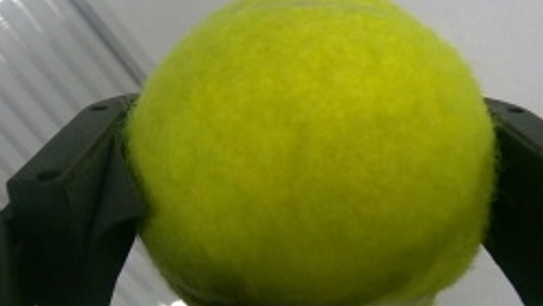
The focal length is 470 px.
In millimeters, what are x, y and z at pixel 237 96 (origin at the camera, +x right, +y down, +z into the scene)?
(-4, -7, 60)

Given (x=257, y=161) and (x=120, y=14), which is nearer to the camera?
(x=257, y=161)

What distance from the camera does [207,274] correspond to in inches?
2.54

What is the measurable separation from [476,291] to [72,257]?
0.229 metres

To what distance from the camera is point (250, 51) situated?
0.062m

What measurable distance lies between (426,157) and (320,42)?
0.020 metres

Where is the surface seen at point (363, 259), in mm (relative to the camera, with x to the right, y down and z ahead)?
(12, 14, 61)

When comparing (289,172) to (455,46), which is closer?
(289,172)

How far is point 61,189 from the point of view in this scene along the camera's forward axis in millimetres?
64

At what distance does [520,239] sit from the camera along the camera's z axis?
0.073 m

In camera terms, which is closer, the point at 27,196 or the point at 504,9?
the point at 27,196

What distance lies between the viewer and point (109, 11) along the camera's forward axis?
0.201 metres

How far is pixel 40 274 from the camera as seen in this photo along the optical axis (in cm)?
7.0

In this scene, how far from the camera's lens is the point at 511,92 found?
8.98 inches

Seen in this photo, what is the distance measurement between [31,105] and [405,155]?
0.619 feet

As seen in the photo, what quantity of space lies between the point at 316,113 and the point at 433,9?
0.184 metres

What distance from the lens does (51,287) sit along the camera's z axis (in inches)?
2.78

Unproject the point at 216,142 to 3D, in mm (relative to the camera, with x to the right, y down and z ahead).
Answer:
(-7, -1, 61)

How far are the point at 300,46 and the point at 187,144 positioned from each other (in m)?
0.020

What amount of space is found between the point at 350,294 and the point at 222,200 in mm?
21

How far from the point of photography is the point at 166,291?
0.736 feet
